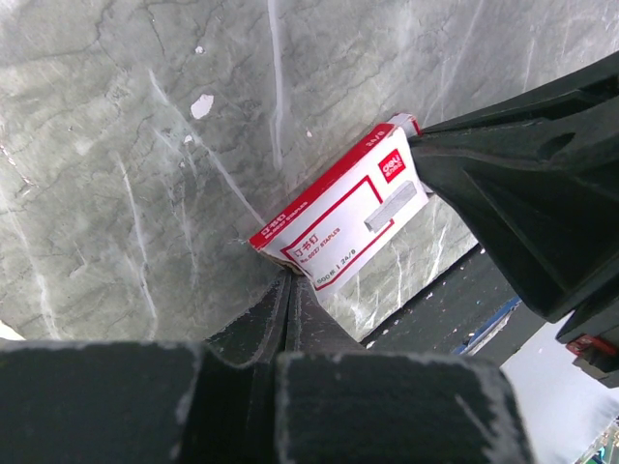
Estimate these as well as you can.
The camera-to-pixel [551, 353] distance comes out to 312 millimetres.
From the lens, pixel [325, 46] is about 124 millimetres away.
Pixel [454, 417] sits 30 millimetres from the camera.
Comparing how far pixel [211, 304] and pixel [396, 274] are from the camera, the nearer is pixel [211, 304].
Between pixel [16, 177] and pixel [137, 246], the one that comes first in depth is pixel [16, 177].
